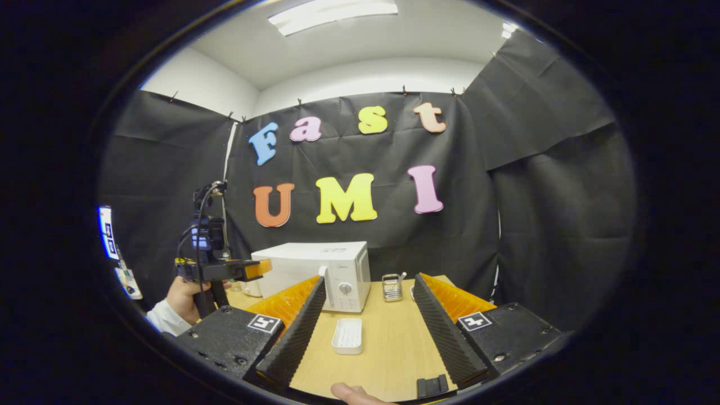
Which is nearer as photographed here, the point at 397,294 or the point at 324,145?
the point at 397,294

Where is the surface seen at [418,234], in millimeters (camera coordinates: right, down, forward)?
(311, 174, 941)

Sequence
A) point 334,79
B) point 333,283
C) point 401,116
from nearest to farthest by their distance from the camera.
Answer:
point 333,283, point 401,116, point 334,79

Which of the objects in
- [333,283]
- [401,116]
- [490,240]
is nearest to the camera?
[333,283]

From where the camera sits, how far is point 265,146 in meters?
1.123

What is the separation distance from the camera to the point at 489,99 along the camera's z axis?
0.677 metres

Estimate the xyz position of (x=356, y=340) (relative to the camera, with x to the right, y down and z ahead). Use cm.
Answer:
(-1.5, 38.8, 33.9)

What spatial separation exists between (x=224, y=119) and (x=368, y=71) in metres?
1.422

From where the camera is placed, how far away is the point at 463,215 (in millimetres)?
902

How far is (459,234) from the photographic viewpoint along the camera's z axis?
895 mm

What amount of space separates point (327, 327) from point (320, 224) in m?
0.680

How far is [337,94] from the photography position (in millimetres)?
1235

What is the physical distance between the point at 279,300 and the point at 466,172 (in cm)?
110.4

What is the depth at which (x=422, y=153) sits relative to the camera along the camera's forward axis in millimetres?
986

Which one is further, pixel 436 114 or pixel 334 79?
pixel 334 79

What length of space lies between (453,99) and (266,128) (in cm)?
143.9

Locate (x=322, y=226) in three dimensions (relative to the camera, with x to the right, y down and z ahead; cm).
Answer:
(-23.7, 13.4, 103.1)

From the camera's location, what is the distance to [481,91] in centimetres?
71.2

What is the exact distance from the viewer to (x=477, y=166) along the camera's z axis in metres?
0.897

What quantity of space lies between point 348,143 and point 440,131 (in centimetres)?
60.1

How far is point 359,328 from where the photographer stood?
40.1 cm

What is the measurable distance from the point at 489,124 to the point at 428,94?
0.537 meters
